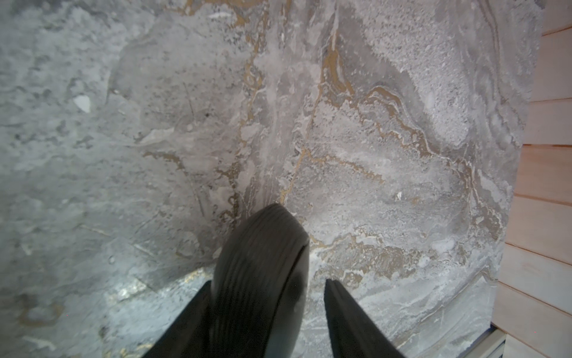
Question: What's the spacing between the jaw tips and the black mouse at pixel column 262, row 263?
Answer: Roughly 3.0 cm

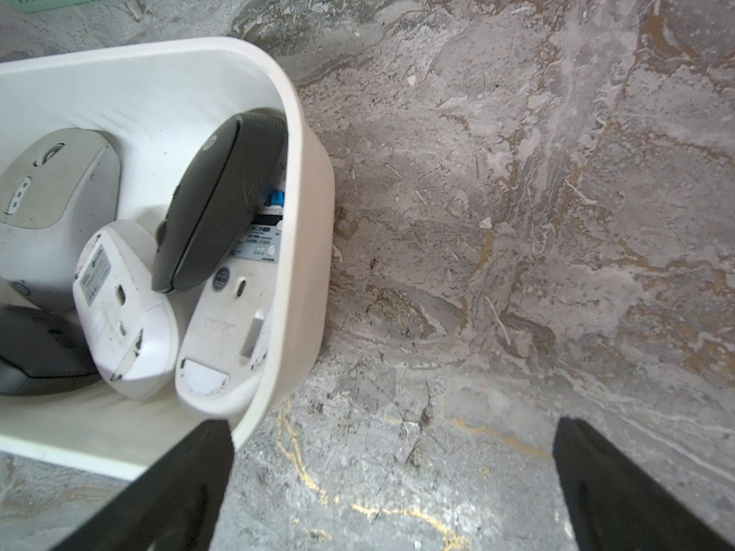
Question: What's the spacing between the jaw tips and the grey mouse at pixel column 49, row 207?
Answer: Roughly 23.7 cm

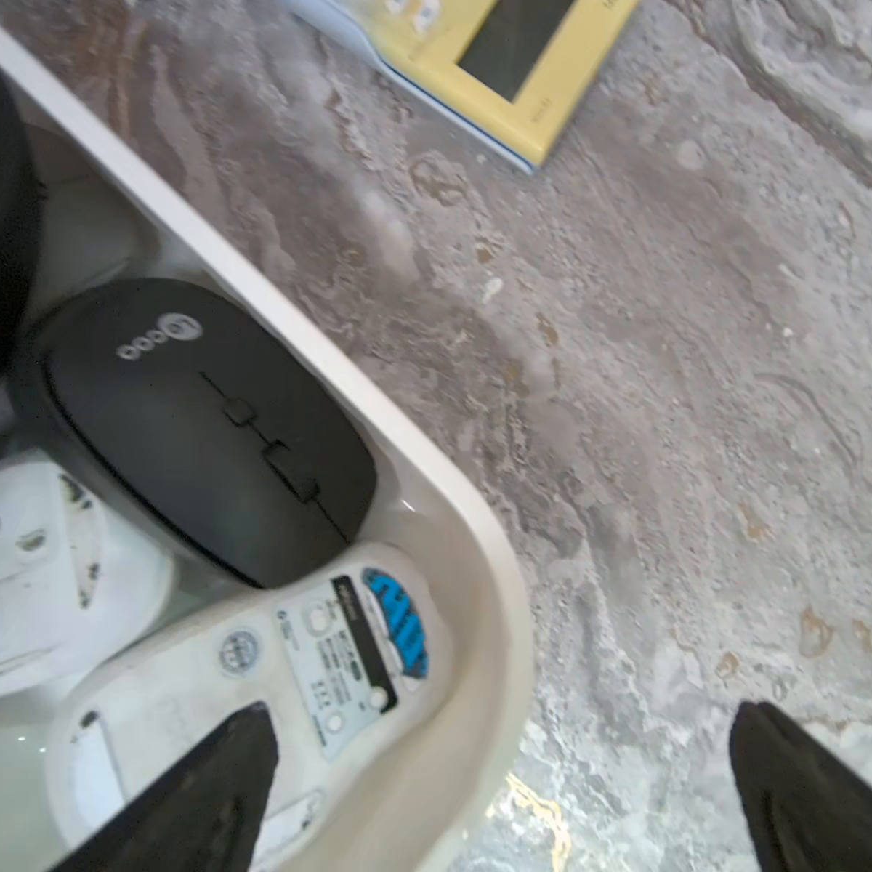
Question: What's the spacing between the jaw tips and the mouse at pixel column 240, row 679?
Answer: Roughly 8.1 cm

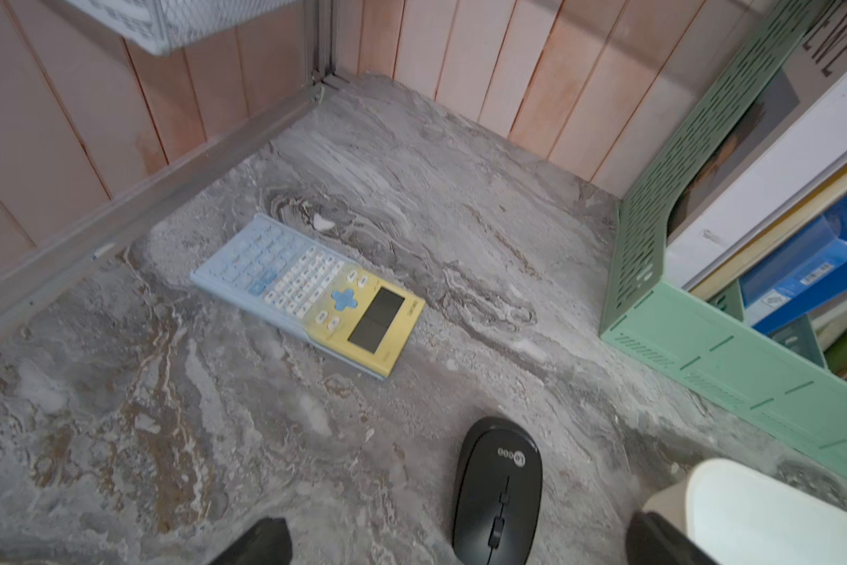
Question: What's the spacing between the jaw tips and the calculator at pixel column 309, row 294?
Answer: Roughly 23.1 cm

